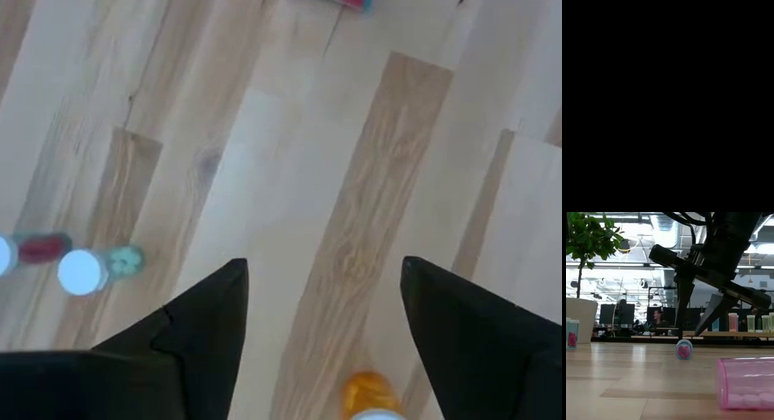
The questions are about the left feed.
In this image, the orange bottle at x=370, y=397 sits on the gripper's right.
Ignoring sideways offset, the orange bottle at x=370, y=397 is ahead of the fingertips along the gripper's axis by 92 millimetres.
